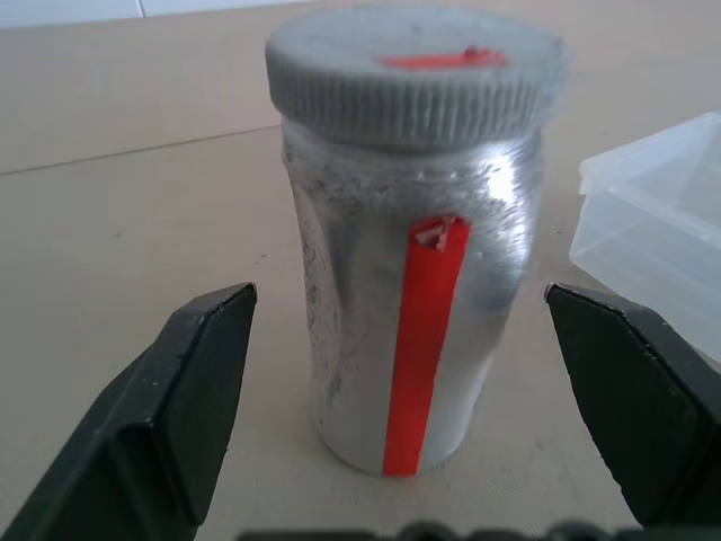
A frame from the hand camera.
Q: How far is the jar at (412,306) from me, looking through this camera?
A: About 8.4 cm
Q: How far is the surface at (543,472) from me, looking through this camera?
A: About 12.6 cm
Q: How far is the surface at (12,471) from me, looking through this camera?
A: About 12.5 cm
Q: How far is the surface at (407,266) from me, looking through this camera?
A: About 7.8 cm
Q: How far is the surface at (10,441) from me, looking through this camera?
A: About 13.2 cm
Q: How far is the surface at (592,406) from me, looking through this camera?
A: About 8.3 cm
